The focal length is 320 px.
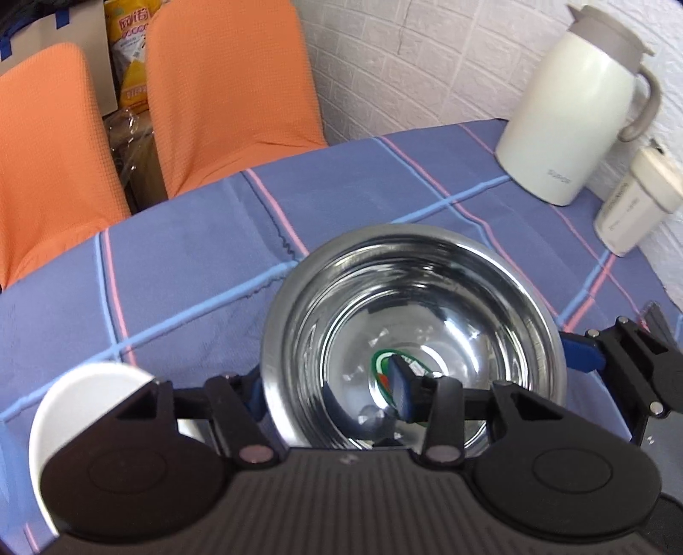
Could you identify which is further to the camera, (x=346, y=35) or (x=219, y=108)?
(x=346, y=35)

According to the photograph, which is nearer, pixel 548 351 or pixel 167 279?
pixel 548 351

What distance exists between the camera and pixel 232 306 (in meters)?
0.201

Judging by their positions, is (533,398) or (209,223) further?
(209,223)

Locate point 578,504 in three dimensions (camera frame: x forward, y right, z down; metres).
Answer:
(0.036, 0.041, 0.041)

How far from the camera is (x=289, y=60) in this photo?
0.574 m

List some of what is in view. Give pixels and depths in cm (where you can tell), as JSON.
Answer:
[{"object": "steel bowl", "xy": [414, 337], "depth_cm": 16.8}, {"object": "cream jug", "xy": [567, 106], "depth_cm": 24.8}, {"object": "white plate", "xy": [77, 401]}]

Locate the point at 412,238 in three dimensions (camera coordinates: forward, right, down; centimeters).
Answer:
(15.6, 3.0, -2.2)

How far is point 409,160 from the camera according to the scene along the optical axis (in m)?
0.325

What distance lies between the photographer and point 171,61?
426 millimetres

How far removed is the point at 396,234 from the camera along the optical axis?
0.505 ft

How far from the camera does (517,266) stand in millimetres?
266

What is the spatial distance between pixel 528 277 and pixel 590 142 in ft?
0.628

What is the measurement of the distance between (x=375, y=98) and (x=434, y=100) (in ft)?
0.603

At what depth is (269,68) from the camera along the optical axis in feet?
1.834

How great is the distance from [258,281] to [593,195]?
494 millimetres

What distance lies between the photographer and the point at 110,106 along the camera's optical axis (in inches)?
22.10

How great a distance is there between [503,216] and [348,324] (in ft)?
0.763
